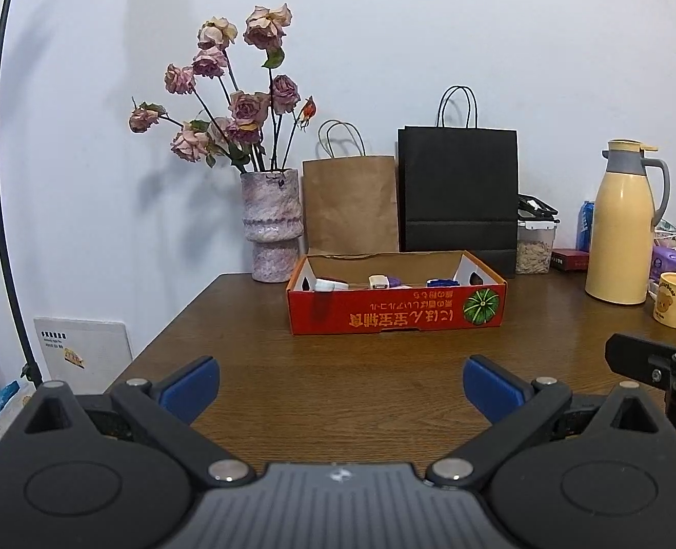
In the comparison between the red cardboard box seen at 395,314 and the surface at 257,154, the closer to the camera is the red cardboard box seen at 395,314.
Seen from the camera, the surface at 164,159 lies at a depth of 0.871 meters.
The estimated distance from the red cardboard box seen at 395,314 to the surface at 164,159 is 0.706 meters.
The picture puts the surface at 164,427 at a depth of 0.072 meters.
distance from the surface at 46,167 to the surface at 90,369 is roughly 0.655 meters
